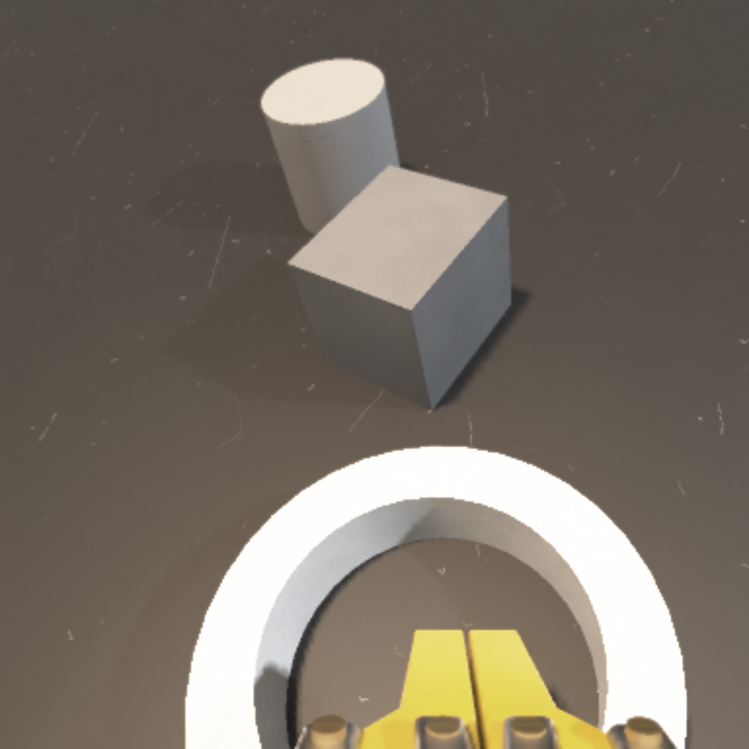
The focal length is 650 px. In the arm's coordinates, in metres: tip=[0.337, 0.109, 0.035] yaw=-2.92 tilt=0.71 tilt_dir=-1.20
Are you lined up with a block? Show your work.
Block: at (408, 281)
Where the gripper would land if lowered vertically: (478, 722)
Offset right in the picture ≈ -0.011 m
Offset up in the picture ≈ 0.102 m
Picture right, in the arm's axes = (cos(yaw), sin(yaw)) = (cos(-2.92), sin(-2.92)) = (-0.976, -0.220)
Picture up, in the arm's axes = (-sin(yaw), cos(yaw)) = (0.220, -0.976)
Move = offset right × picture right + offset up × picture up = -0.011 × (-0.976, -0.220) + 0.102 × (0.220, -0.976) = (0.033, -0.097) m
Goal = tip + move = (0.337, 0.109) + (0.033, -0.097) = (0.370, 0.012) m
Distance to move = √(0.033² + (-0.097)²) = 0.102 m
Lined up (within 0.02 m)? 0.102 ≥ 0.02, so no
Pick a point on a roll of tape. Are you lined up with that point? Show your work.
Roll of tape: at (410, 512)
Where the gripper would land if lowered vertically: (478, 722)
Offset right in the picture ≈ -0.014 m
Offset up in the picture ≈ 0.047 m
Picture right, in the arm's axes = (cos(yaw), sin(yaw)) = (cos(-2.92), sin(-2.92)) = (-0.976, -0.220)
Picture up, in the arm's axes = (-sin(yaw), cos(yaw)) = (0.220, -0.976)
Move = offset right × picture right + offset up × picture up = -0.014 × (-0.976, -0.220) + 0.047 × (0.220, -0.976) = (0.024, -0.043) m
Goal = tip + move = (0.337, 0.109) + (0.024, -0.043) = (0.361, 0.066) m
Distance to move = √(0.024² + (-0.043)²) = 0.049 m
Lined up (within 0.02 m)? 0.049 ≥ 0.02, so no
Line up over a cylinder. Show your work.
Cylinder: at (330, 135)
Where the gripper would land if lowered vertically: (478, 722)
Offset right in the picture ≈ -0.040 m
Offset up in the picture ≈ 0.183 m
Picture right, in the arm's axes = (cos(yaw), sin(yaw)) = (cos(-2.92), sin(-2.92)) = (-0.976, -0.220)
Picture up, in the arm's axes = (-sin(yaw), cos(yaw)) = (0.220, -0.976)
Move = offset right × picture right + offset up × picture up = -0.040 × (-0.976, -0.220) + 0.183 × (0.220, -0.976) = (0.079, -0.170) m
Goal = tip + move = (0.337, 0.109) + (0.079, -0.170) = (0.416, -0.061) m
Distance to move = √(0.079² + (-0.170)²) = 0.187 m
Lined up to begin with (within 0.02 m)? 0.187 ≥ 0.02, so no
